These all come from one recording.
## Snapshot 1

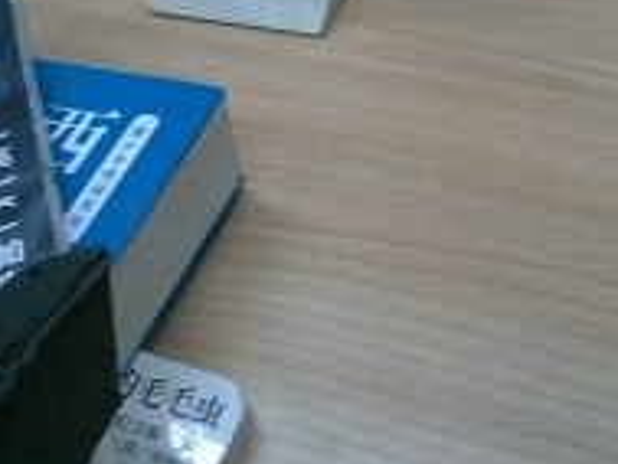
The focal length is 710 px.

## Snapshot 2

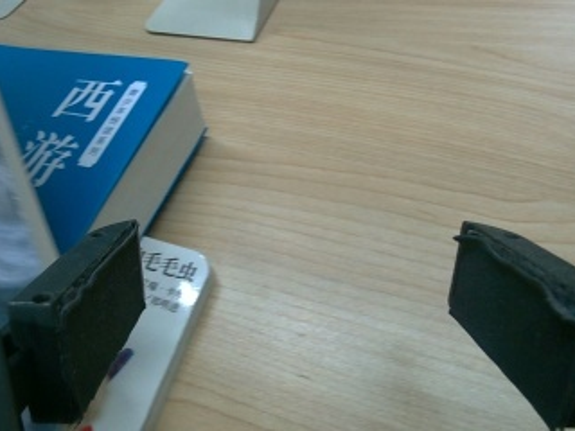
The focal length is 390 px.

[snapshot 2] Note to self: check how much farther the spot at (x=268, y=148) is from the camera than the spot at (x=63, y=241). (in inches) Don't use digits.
Three inches.
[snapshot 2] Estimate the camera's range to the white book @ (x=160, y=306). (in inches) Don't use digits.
Six inches.
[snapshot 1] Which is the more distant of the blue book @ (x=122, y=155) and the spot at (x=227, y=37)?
The spot at (x=227, y=37).
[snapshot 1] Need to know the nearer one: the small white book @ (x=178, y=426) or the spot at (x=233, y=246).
The small white book @ (x=178, y=426).
